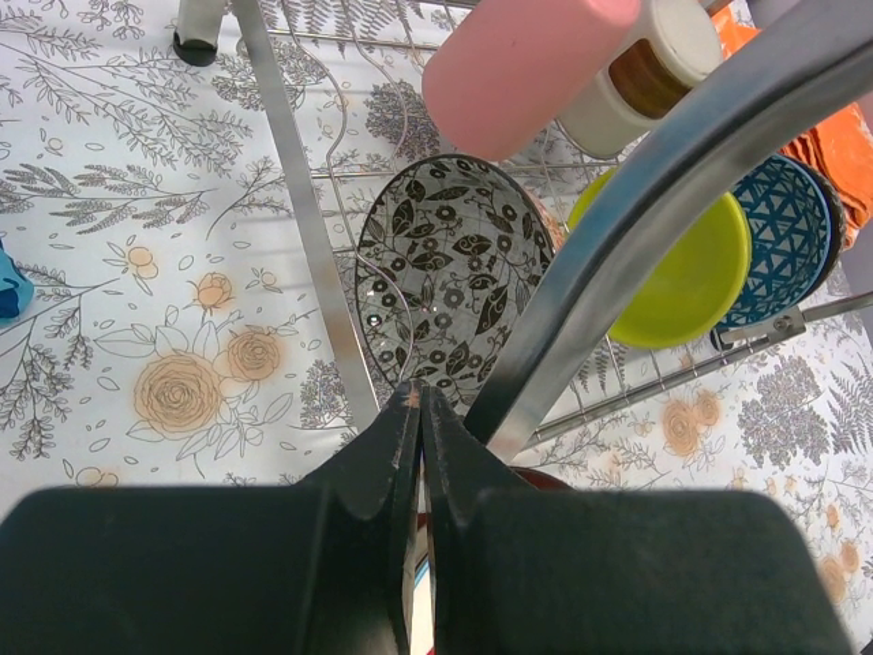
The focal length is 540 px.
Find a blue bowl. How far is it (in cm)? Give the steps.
Pixel: (783, 204)
Edges: (771, 317), (788, 158)
Size in pixels = sqrt((788 - 771)^2 + (317 - 158)^2) = 160 px
Physical size: about 10.0 cm
Distance from the camera = focal length * physical size / size in pixels = 540 * 10.0 / 160 = 33.8 cm
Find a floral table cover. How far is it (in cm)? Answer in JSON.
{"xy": [168, 358], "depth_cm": 26.2}
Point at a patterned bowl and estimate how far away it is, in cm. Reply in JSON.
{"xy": [456, 232], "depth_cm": 26.2}
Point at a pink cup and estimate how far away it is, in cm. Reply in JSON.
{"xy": [520, 57], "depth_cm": 26.9}
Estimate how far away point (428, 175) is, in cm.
24.7
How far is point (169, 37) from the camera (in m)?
0.302
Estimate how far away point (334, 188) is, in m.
0.329
